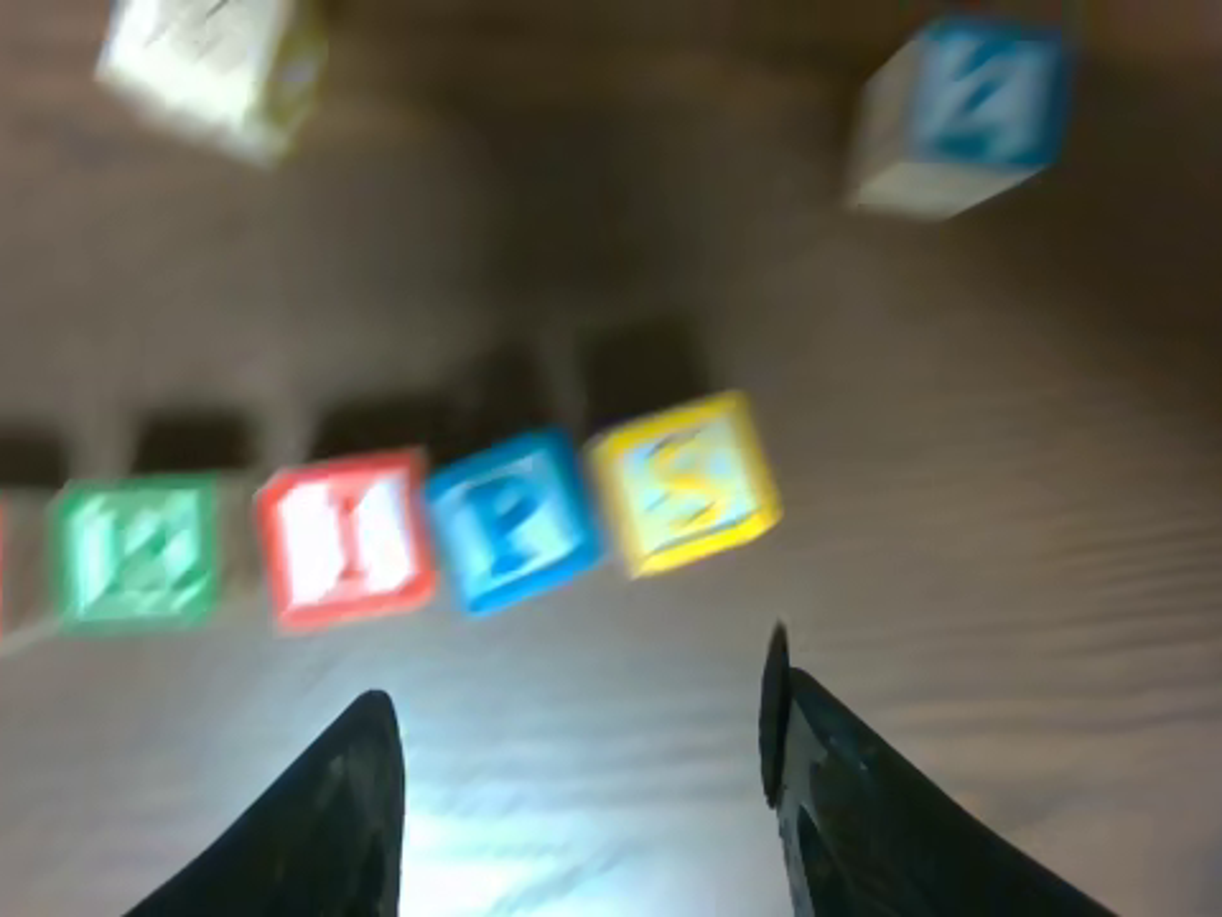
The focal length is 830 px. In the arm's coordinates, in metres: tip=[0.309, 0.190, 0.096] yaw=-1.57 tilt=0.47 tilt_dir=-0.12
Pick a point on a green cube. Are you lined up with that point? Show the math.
Green cube: at (133, 531)
Spot straight below the gripper: (538, 615)
Gap right in the image ≈ -0.079 m
Gap up in the image ≈ 0.021 m
Image right, in the arm's axes = (cos(yaw), sin(yaw)) = (cos(-1.57), sin(-1.57)) = (0.001, -1.000)
Image up, in the arm's axes = (-sin(yaw), cos(yaw)) = (1.000, 0.001)
Move = gap right · image right + gap up · image up = -0.079 · (0.001, -1.000) + 0.021 · (1.000, 0.001) = (0.021, 0.079) m
Goal = tip + move = (0.309, 0.190) + (0.021, 0.079) = (0.330, 0.269) m
Length of the move = √(0.021² + 0.079²) = 0.082 m
Lined up (within 0.02 m)? 0.082 ≥ 0.02, so no
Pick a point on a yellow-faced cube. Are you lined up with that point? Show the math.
Yellow-faced cube: at (688, 495)
Spot straight below the gripper: (538, 615)
Gap right in the image ≈ 0.030 m
Gap up in the image ≈ 0.029 m
Image right, in the arm's axes = (cos(yaw), sin(yaw)) = (cos(-1.57), sin(-1.57)) = (0.001, -1.000)
Image up, in the arm's axes = (-sin(yaw), cos(yaw)) = (1.000, 0.001)
Move = gap right · image right + gap up · image up = 0.030 · (0.001, -1.000) + 0.029 · (1.000, 0.001) = (0.029, -0.030) m
Goal = tip + move = (0.309, 0.190) + (0.029, -0.030) = (0.338, 0.160) m
Length of the move = √(0.029² + (-0.030)²) = 0.042 m
Lined up (within 0.02 m)? 0.042 ≥ 0.02, so no
